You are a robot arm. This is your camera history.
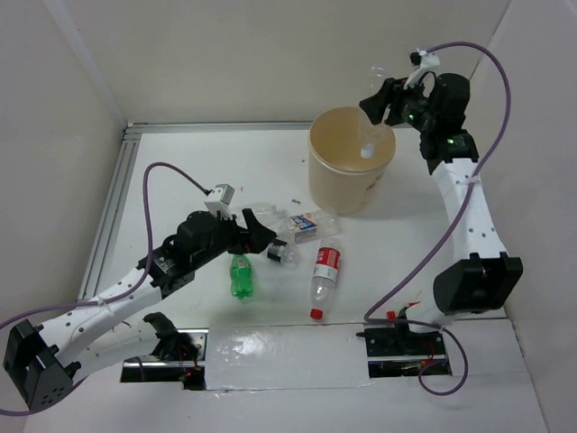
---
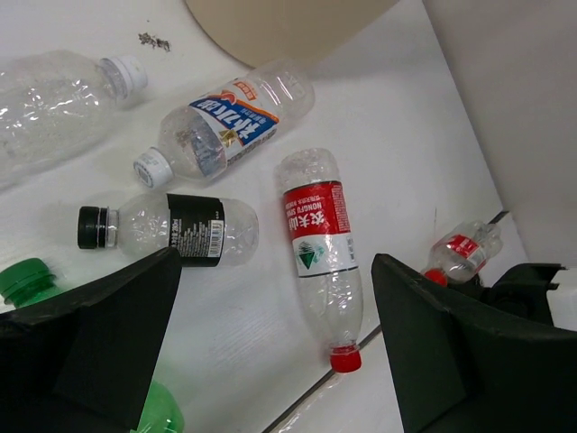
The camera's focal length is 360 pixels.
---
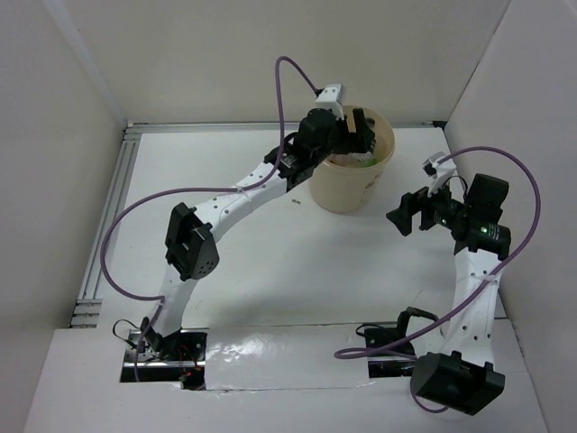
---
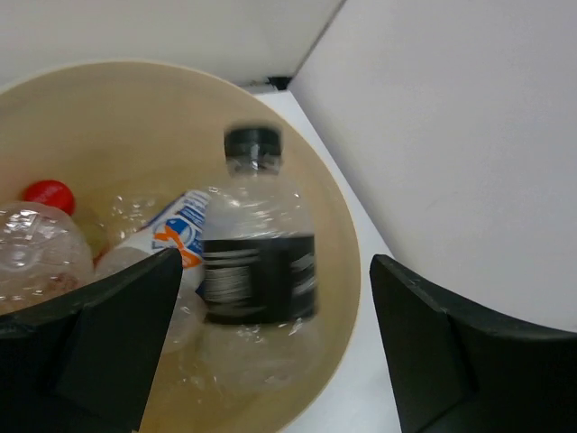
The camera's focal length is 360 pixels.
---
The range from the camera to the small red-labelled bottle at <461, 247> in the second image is 50 centimetres.
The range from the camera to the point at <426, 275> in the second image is 48 centimetres.
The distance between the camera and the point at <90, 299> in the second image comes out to 9 centimetres.
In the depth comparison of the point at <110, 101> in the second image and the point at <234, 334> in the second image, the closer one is the point at <110, 101> in the second image.
